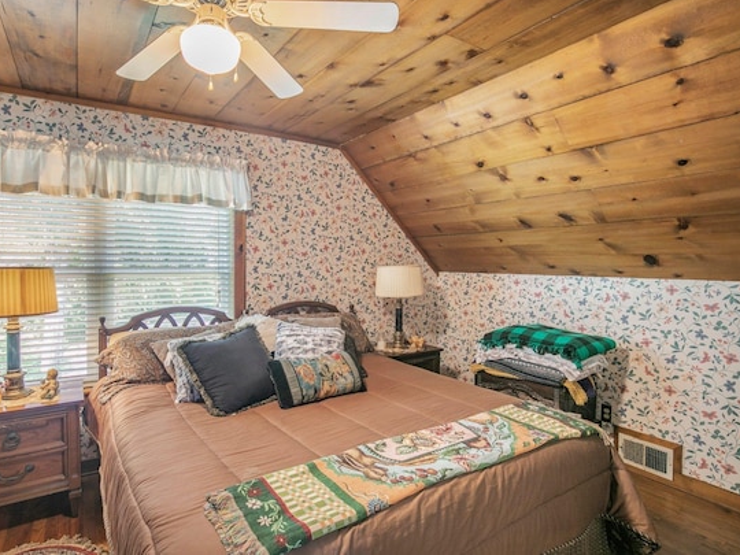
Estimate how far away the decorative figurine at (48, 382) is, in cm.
221.1
